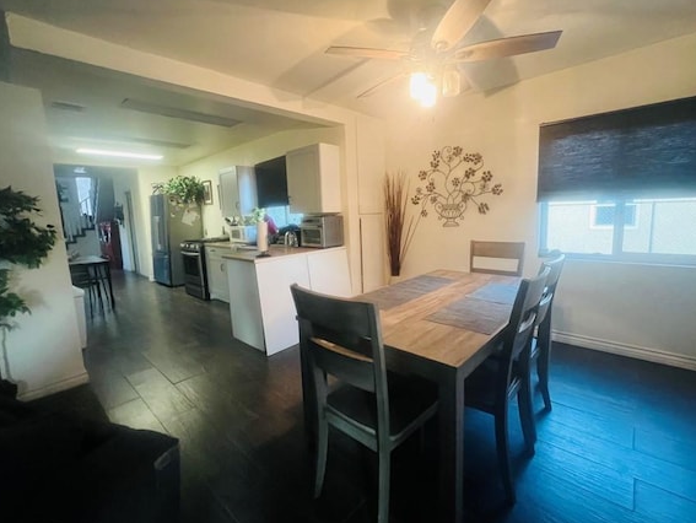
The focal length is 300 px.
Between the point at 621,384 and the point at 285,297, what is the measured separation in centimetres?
268

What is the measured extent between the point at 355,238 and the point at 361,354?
8.07ft

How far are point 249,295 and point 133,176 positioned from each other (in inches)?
208

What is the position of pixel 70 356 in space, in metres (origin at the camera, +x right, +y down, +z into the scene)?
(-2.13, 0.73, 2.34)

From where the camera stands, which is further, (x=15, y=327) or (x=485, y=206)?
(x=485, y=206)

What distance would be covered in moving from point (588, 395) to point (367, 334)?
1961 mm

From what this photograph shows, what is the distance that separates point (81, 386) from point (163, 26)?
2.61m

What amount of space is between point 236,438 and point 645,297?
3134 millimetres

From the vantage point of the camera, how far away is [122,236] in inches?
287

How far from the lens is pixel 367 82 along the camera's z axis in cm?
264

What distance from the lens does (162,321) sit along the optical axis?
376 centimetres

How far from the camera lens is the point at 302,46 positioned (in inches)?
78.8

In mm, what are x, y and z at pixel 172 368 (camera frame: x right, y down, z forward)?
(-1493, 909, 2591)

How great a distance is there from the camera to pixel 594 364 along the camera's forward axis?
7.98 ft

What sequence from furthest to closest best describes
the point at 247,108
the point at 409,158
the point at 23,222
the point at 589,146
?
the point at 409,158 → the point at 247,108 → the point at 589,146 → the point at 23,222

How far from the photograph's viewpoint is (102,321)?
3800 mm

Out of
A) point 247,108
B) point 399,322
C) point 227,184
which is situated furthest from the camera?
point 227,184

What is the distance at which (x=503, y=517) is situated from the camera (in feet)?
4.24

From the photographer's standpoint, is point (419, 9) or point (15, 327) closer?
point (419, 9)

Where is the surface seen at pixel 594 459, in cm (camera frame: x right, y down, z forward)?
(125, 100, 156)

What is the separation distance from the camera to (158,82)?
2100mm

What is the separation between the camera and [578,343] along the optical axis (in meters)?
2.71

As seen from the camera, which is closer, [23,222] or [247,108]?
[23,222]
